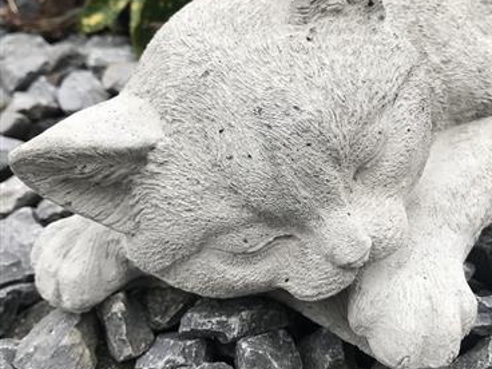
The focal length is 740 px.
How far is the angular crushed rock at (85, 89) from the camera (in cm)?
47.7
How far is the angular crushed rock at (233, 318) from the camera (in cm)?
27.2
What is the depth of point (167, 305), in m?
0.289
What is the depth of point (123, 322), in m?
0.281
